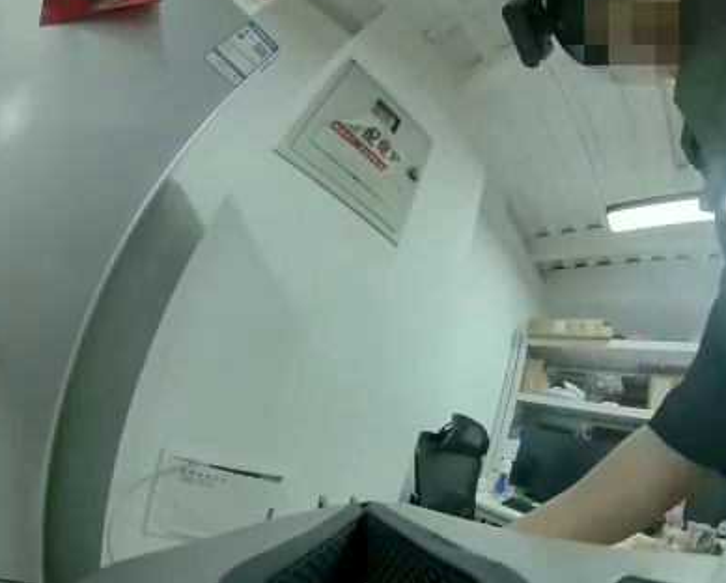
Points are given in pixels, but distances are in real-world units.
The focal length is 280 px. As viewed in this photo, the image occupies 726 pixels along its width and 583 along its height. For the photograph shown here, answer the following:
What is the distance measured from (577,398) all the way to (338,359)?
66.83 inches

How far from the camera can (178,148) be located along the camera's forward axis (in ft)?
1.004

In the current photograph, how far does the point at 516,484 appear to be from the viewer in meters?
1.201

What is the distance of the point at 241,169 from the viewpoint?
67.4cm

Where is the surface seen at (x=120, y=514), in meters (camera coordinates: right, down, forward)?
(-0.538, 0.444, 0.367)

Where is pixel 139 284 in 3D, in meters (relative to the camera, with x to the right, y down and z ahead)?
(-0.465, -0.035, 0.509)

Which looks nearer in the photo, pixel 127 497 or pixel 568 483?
pixel 127 497

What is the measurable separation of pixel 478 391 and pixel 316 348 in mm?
1298

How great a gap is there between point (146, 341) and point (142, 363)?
0.156ft

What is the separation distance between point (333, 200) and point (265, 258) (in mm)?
275

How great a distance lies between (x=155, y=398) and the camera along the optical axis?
1.583 ft

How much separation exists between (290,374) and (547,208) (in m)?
2.369

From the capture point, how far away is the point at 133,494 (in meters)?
0.399

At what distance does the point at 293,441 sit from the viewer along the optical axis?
64.9 centimetres

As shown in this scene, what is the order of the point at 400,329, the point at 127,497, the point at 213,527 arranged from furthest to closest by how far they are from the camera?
1. the point at 400,329
2. the point at 213,527
3. the point at 127,497

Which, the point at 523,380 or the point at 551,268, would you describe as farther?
the point at 551,268

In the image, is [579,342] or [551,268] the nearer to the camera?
[579,342]

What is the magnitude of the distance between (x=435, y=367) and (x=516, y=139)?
5.463 feet

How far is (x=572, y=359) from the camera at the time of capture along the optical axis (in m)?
1.836

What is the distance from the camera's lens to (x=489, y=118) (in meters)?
1.621

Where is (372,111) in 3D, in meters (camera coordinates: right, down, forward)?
(0.032, -0.649, 0.970)

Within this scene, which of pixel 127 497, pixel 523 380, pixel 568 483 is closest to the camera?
pixel 127 497

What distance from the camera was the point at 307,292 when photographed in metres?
0.738
